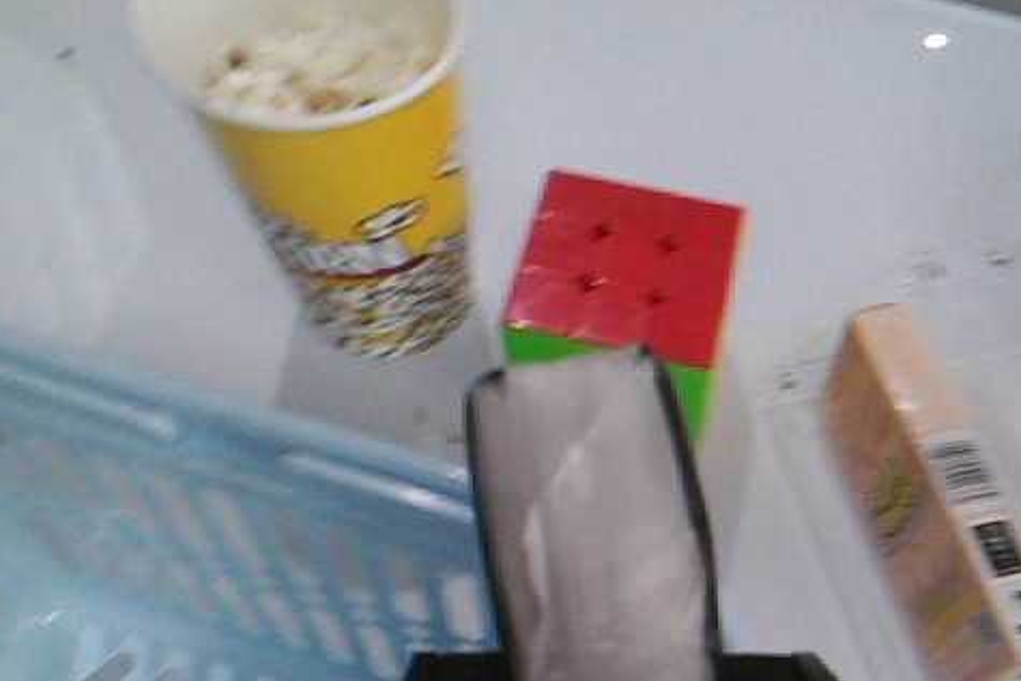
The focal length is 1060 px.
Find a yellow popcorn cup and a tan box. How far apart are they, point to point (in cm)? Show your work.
Yellow popcorn cup: pixel (355, 194), depth ≈ 39.3 cm
Tan box: pixel (976, 602), depth ≈ 39.1 cm
Gap across the image ≈ 27.4 cm
Depth gap = 39.3 - 39.1 = 0.2 cm
Distance = √(gap across the image² + depth gap²) = √(27.4² + 0.2²) = 27.4 cm
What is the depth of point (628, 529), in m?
0.102
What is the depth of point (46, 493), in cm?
35.5
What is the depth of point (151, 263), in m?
0.536
